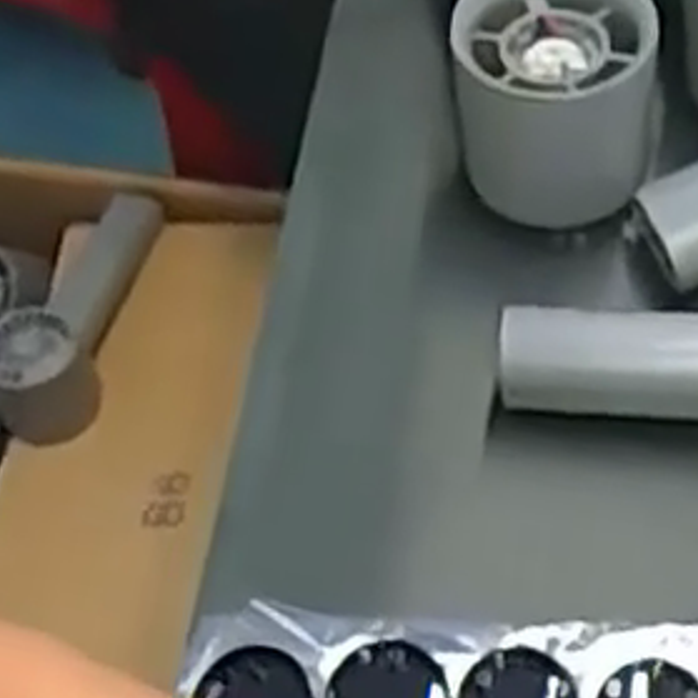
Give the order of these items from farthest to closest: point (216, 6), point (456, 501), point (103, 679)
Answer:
point (216, 6), point (456, 501), point (103, 679)

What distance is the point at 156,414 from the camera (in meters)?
0.979

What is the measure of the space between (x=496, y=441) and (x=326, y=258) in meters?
0.076

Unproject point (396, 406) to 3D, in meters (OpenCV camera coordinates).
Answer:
(0.014, 0.017, 0.497)

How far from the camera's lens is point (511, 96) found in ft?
1.434

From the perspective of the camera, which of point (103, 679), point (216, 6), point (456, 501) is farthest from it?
point (216, 6)

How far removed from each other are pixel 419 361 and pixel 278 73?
0.366 m

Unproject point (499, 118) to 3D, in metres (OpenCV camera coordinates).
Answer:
(0.041, -0.063, 0.446)

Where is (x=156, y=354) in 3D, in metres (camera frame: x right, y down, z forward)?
(-0.114, 0.003, 0.993)

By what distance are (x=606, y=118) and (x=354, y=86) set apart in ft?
0.317

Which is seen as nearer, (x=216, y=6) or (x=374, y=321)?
(x=374, y=321)

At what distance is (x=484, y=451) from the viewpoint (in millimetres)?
492

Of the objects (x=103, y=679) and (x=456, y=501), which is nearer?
(x=103, y=679)

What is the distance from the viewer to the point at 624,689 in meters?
0.397

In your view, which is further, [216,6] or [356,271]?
[216,6]

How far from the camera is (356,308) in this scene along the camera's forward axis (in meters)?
0.504

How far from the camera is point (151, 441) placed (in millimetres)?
973

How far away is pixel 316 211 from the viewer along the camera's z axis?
50.6cm

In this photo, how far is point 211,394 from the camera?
97.8cm

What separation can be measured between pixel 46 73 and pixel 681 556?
0.939 m

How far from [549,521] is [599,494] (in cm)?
1.7

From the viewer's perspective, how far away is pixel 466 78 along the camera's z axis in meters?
0.449

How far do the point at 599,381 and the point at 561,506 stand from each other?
58 millimetres
